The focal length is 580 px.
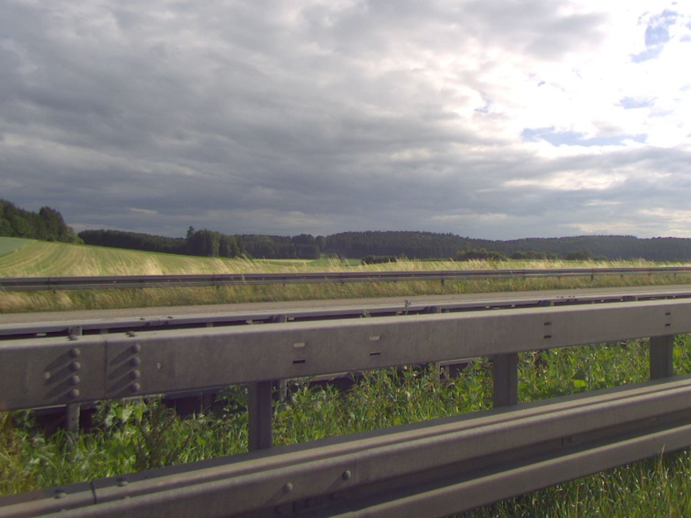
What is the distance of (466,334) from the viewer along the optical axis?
33.4 ft

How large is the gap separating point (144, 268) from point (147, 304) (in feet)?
7.63

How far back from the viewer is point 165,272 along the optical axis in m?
15.3

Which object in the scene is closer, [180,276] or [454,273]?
[180,276]

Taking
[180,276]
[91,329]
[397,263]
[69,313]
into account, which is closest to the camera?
[91,329]

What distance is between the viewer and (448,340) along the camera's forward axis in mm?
9703

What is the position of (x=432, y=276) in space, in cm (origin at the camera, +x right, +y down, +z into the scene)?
(305, 57, 2002)

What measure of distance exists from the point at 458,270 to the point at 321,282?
16.7 feet

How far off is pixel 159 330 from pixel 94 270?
20.7 ft

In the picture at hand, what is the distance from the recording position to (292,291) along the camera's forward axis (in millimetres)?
16750

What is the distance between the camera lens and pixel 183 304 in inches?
541

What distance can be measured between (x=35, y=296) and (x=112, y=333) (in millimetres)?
5195

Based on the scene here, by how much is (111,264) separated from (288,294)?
15.7 ft

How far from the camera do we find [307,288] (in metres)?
17.4

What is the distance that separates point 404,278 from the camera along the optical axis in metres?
19.6

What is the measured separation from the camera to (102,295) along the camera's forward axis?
14.4 metres

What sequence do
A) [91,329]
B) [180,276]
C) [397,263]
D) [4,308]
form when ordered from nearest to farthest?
[91,329], [4,308], [180,276], [397,263]

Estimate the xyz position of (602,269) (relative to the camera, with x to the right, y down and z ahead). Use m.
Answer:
(10.96, 0.41, 24.33)

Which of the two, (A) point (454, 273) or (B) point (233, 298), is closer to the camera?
(B) point (233, 298)

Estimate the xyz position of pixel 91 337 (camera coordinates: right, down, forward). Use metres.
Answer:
(-4.08, 1.21, 9.38)

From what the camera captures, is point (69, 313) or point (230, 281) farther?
point (230, 281)

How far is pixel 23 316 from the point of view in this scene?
11589 mm

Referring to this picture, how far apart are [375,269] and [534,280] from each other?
7064mm
